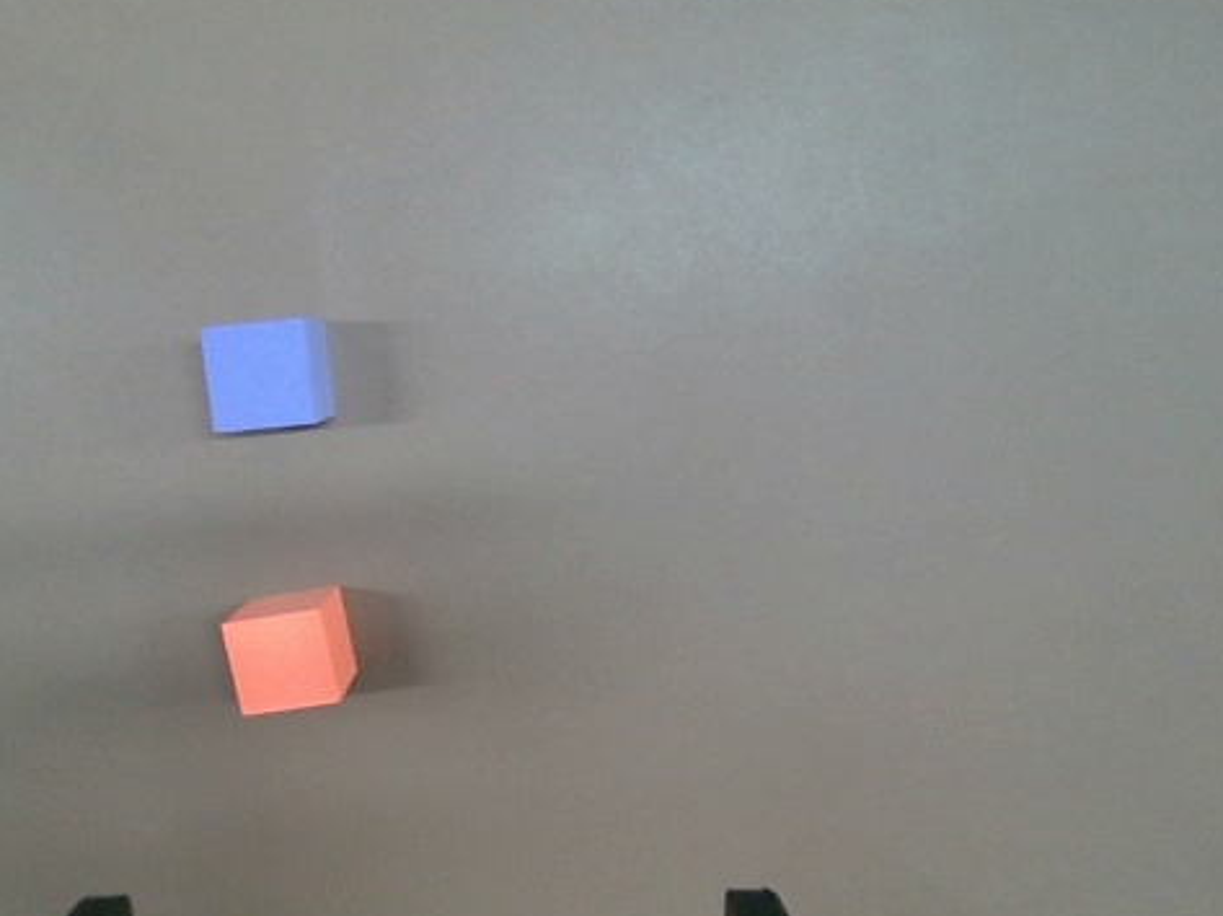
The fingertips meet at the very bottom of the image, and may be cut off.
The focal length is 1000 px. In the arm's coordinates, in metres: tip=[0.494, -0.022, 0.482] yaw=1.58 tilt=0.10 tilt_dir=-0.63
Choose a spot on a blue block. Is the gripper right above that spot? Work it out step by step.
Blue block: at (265, 366)
Going straight down, the gripper lands at: (519, 488)
Gap right in the image: about -0.141 m
Gap up in the image: about 0.079 m
Image right, in the arm's axes = (cos(yaw), sin(yaw)) = (cos(1.58), sin(1.58)) = (-0.009, 1.000)
Image up, in the arm's axes = (-sin(yaw), cos(yaw)) = (-1.000, -0.009)
Move = gap right * image right + gap up * image up = -0.141 * (-0.009, 1.000) + 0.079 * (-1.000, -0.009) = (-0.078, -0.142) m
Target = tip + move = (0.494, -0.022) + (-0.078, -0.142) = (0.416, -0.164) m
Length of the move = sqrt((-0.078)^2 + (-0.142)^2) = 0.162 m
Lined up (within 0.02 m)? 0.162 >= 0.02, so no
